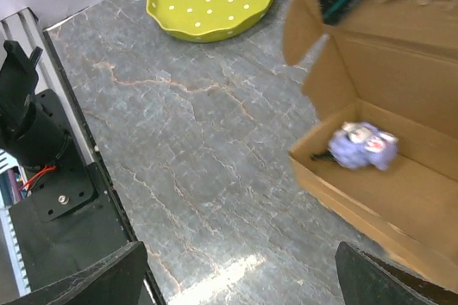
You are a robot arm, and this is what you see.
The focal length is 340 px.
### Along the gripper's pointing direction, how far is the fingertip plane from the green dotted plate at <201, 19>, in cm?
42.4 cm

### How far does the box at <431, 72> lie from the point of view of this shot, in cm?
22.5 cm

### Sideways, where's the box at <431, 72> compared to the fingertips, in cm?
right 12.8 cm

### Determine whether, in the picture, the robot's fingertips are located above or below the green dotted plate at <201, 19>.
below

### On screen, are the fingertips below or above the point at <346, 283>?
above

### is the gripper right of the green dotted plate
yes

